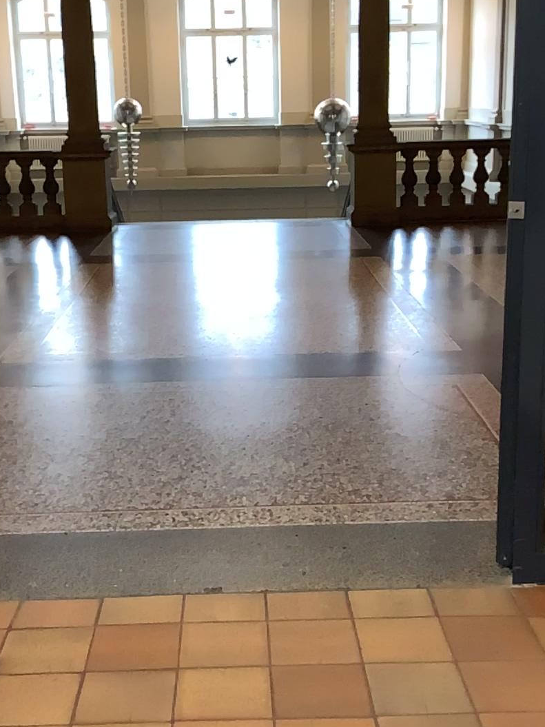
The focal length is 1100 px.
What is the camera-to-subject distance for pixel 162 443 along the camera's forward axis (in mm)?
4768

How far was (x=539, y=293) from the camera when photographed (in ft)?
11.0

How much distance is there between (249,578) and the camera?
351 centimetres

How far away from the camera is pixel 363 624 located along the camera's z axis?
320 cm

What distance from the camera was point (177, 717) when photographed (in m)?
2.74

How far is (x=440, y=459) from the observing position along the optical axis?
458cm

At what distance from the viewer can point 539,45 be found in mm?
3062

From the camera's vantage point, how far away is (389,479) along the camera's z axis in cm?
435

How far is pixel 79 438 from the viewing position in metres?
4.85
